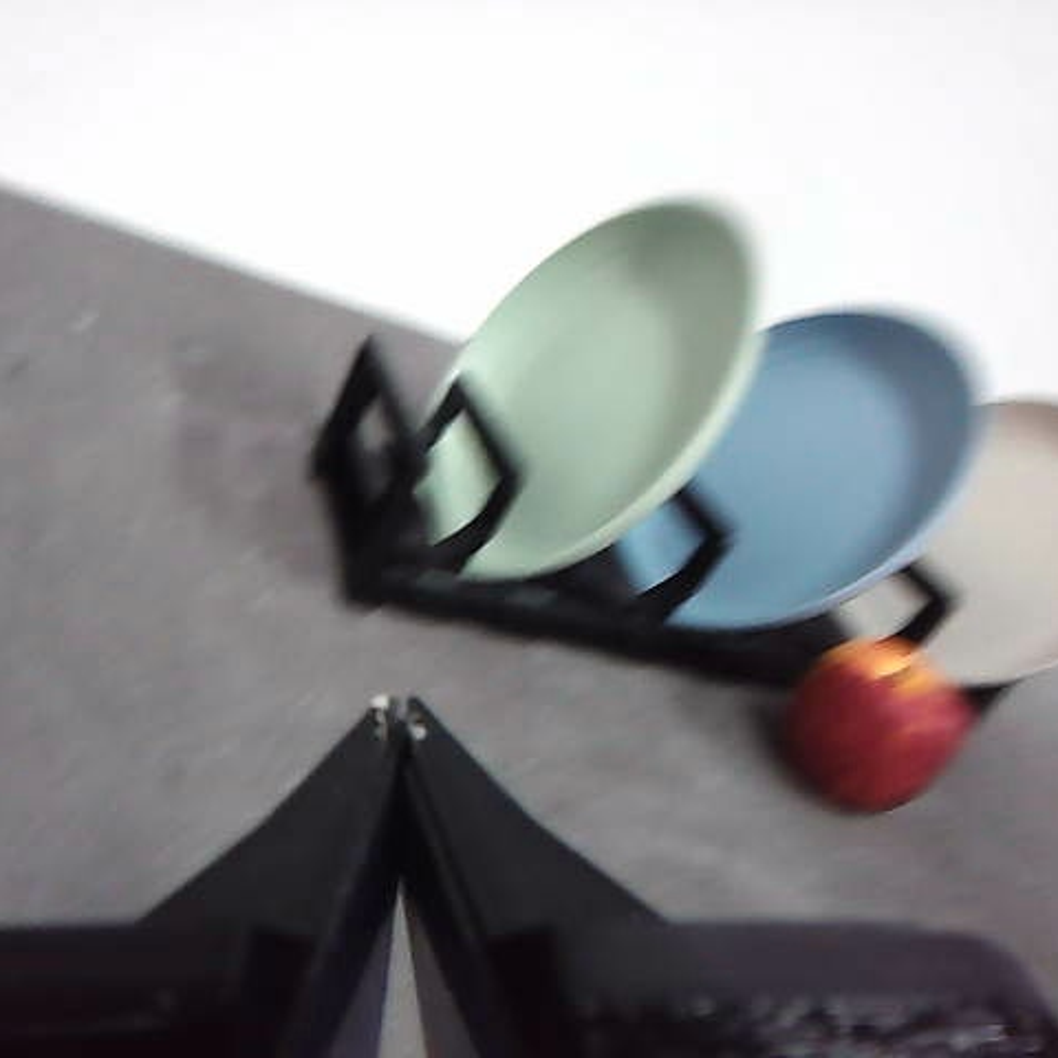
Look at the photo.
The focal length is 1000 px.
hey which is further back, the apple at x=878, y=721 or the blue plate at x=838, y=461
The blue plate is farther.
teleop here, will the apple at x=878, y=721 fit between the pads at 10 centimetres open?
yes
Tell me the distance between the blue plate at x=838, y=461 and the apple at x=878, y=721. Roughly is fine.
roughly 0.15 metres
